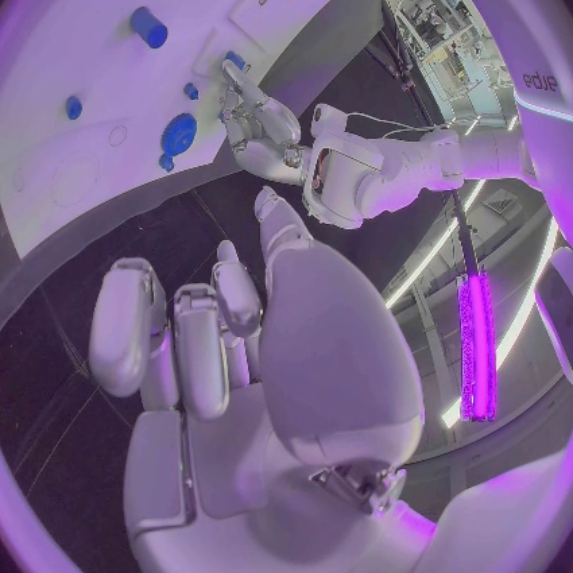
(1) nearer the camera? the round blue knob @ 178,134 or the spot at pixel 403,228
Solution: round blue knob @ 178,134
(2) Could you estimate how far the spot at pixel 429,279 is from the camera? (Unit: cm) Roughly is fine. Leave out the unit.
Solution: 271
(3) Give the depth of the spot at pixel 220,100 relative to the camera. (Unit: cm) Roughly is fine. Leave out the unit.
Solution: 20
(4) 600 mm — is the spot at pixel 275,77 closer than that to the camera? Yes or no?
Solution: Yes.
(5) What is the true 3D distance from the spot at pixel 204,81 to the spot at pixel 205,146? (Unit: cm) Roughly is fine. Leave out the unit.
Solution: 14
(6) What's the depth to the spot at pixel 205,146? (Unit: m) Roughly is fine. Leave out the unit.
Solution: 0.30
